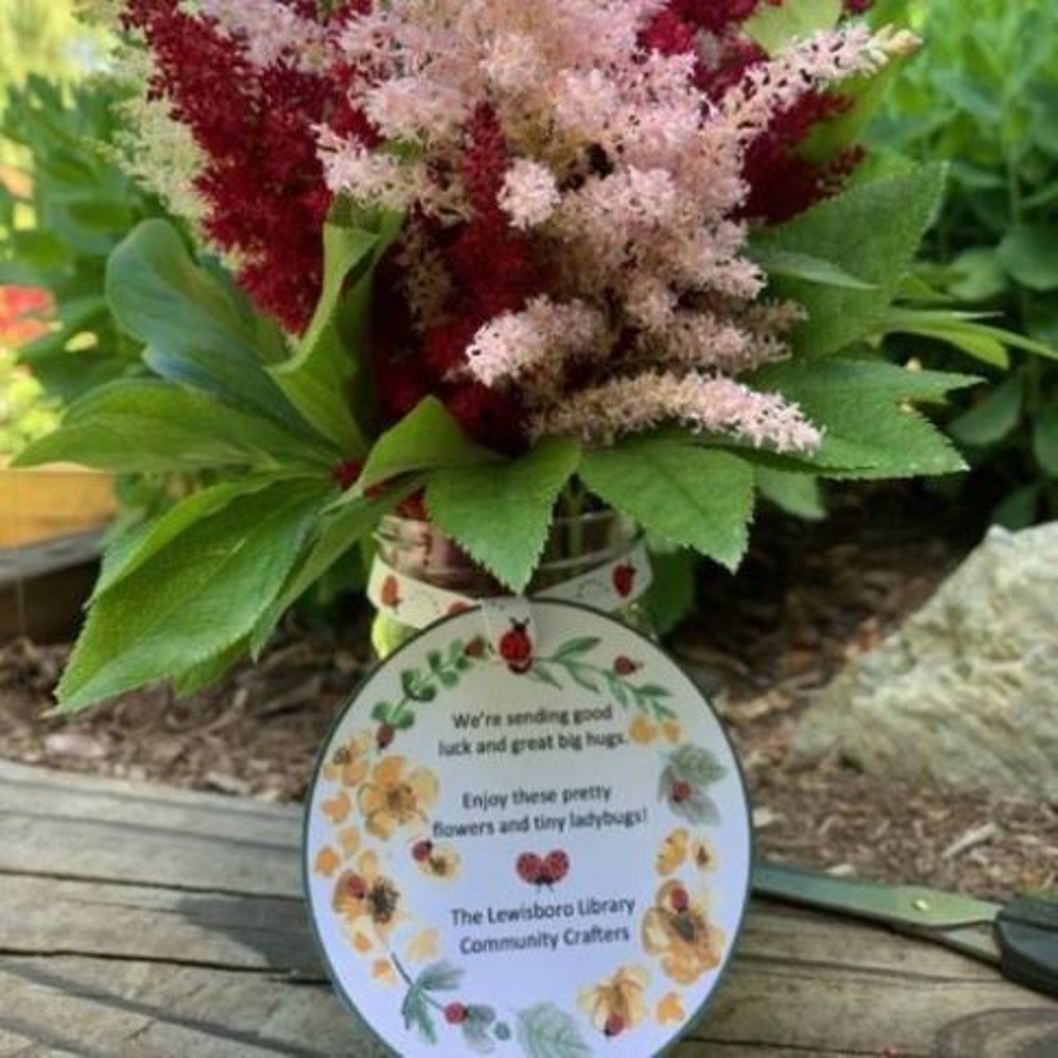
Planning a pinch grasp: is the circular paper tag located at <529, 845> narrower than the 6 inches finger gap?
(A) Yes
(B) No
-> A
From end to end, how long is the pink astilbe flower located at <679, 406>?
(A) 3 inches
(B) 1 inch
-> A
Calculate the distance from the pink astilbe flower located at <679, 406> to the glass mason jar located at <476, 583>.
(A) 3 inches
(B) 4 inches
(C) 8 inches
-> B
How long is it, the green leaf located at <166, 433>?
(A) 2 inches
(B) 3 inches
-> B
